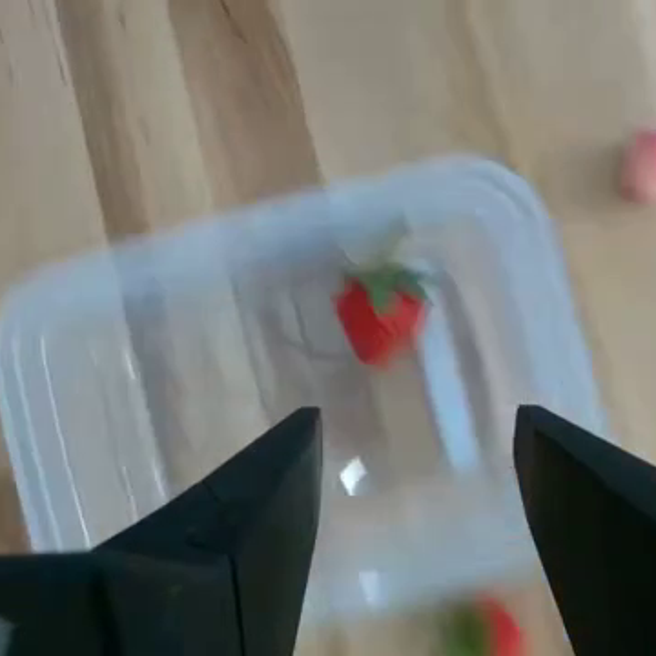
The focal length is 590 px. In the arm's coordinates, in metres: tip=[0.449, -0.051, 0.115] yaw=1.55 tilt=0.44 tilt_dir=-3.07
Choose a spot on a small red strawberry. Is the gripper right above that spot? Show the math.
Small red strawberry: at (381, 303)
Spot straight below the gripper: (409, 405)
Gap right in the image: about -0.010 m
Gap up in the image: about 0.037 m
Image right, in the arm's axes = (cos(yaw), sin(yaw)) = (cos(1.55), sin(1.55)) = (0.021, 1.000)
Image up, in the arm's axes = (-sin(yaw), cos(yaw)) = (-1.000, 0.021)
Move = gap right * image right + gap up * image up = -0.010 * (0.021, 1.000) + 0.037 * (-1.000, 0.021) = (-0.037, -0.009) m
Target = tip + move = (0.449, -0.051) + (-0.037, -0.009) = (0.412, -0.060) m
Distance to move = sqrt((-0.037)^2 + (-0.009)^2) = 0.038 m
Lined up (within 0.02 m)? 0.038 >= 0.02, so no
